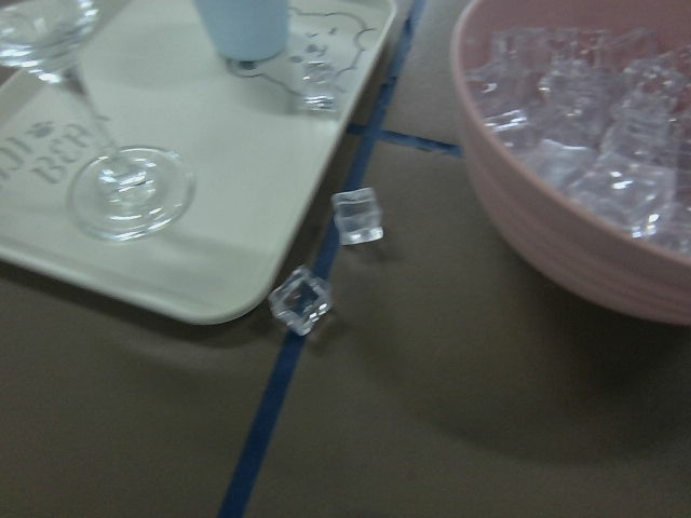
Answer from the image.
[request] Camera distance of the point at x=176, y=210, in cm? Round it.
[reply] 29 cm
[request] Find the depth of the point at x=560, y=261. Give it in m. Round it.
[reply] 0.19 m
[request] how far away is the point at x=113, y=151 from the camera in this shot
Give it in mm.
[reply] 300 mm
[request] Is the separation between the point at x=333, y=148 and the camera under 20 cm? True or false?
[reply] False
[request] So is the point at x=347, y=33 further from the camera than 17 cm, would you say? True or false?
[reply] True
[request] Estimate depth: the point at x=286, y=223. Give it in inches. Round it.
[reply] 11 in
